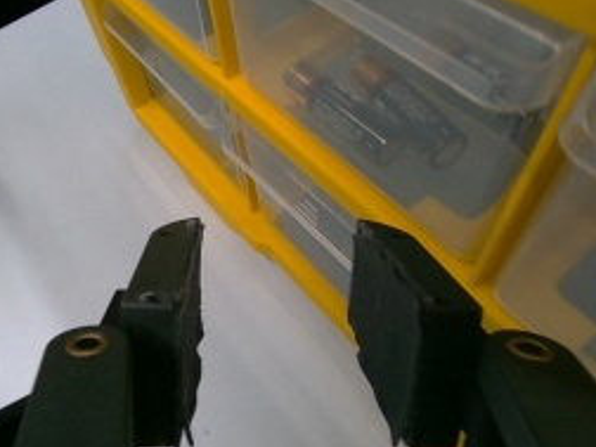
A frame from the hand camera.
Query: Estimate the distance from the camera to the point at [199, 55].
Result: around 215 millimeters
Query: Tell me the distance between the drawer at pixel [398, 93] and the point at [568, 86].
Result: around 50 millimeters
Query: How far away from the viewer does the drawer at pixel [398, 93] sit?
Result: around 142 millimeters
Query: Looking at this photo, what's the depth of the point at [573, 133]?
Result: around 95 millimeters
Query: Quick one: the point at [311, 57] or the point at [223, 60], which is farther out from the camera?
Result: the point at [223, 60]
